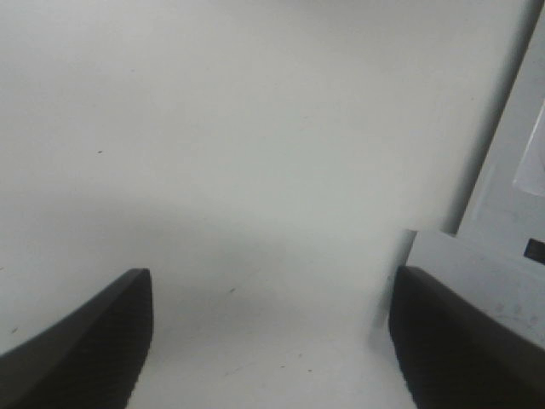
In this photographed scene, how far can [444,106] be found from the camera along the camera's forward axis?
0.310 meters

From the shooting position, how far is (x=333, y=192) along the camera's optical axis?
0.294m

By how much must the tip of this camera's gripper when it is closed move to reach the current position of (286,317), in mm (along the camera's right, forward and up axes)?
(9, 181, -60)

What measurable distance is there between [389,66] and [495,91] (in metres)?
0.093

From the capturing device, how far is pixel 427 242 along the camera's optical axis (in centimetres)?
29.2

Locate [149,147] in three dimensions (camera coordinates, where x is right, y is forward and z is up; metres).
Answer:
(-0.071, 0.246, 0.024)

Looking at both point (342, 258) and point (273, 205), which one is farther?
point (342, 258)

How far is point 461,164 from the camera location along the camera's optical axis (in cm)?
32.6

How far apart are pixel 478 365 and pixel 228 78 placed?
0.210 metres

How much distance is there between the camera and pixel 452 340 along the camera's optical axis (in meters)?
0.089

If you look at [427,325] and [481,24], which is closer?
[427,325]

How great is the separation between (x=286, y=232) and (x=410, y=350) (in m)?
0.181

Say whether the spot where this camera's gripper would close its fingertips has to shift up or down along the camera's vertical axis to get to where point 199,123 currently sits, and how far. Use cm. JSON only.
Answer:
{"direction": "up", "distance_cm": 7.0}

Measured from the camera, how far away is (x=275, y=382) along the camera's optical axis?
1.015ft

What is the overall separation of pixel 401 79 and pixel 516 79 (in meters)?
0.084

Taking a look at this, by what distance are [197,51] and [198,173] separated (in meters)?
0.070

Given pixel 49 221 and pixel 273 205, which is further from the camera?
pixel 273 205

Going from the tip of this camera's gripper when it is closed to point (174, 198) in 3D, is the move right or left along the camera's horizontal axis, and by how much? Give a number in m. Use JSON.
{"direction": "left", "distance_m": 0.060}

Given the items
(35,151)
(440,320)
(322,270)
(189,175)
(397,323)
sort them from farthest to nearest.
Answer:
(322,270) > (189,175) > (35,151) > (397,323) > (440,320)

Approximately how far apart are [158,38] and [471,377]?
8.63 inches

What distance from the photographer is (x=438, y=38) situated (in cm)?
29.7

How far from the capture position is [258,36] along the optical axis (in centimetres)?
25.5

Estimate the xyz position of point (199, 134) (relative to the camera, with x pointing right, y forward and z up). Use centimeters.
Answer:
(-4.4, 25.4, 3.3)

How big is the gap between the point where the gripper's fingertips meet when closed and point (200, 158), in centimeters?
15.2

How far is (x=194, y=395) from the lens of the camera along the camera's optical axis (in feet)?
0.947

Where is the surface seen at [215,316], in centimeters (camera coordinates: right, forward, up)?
(-3.8, 28.2, -8.4)

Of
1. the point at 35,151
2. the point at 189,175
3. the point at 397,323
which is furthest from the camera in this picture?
the point at 189,175
